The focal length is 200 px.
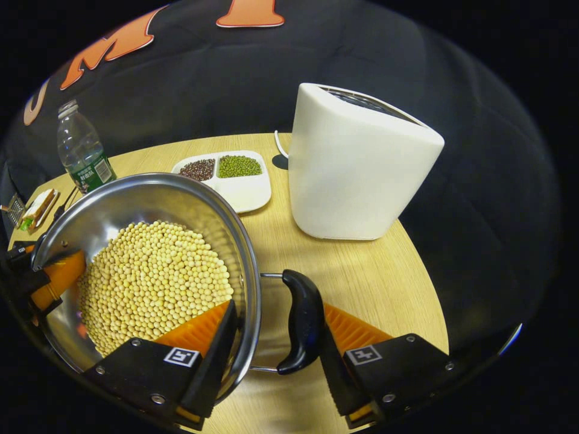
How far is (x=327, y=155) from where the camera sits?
0.461 feet

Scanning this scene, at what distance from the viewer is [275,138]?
39.7cm

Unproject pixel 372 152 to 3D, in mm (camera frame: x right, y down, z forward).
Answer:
(63, -54, 127)

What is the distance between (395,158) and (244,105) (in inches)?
15.96

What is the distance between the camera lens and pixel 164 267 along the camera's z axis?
157 mm

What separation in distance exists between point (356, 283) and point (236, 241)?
5.06 inches

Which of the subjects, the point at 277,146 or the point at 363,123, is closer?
the point at 363,123

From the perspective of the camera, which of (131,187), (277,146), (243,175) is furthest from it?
(277,146)

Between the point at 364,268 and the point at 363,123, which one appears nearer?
the point at 363,123

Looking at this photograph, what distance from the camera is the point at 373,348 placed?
62 millimetres

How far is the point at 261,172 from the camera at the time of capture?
0.925 ft

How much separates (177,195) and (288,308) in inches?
6.34

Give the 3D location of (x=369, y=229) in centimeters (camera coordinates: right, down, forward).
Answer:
(8.6, 1.5, 19.5)

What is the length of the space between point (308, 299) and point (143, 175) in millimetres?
203

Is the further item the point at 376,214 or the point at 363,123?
the point at 376,214

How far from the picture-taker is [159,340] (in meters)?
0.07

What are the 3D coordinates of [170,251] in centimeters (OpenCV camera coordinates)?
(-12.2, 4.1, 16.9)

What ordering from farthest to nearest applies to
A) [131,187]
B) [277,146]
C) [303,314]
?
[277,146]
[131,187]
[303,314]

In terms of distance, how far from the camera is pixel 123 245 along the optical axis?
15.7 cm

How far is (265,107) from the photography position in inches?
15.63

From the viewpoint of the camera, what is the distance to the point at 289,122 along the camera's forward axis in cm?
43.6

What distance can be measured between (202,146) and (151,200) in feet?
0.82

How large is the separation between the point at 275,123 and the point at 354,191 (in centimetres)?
38.0
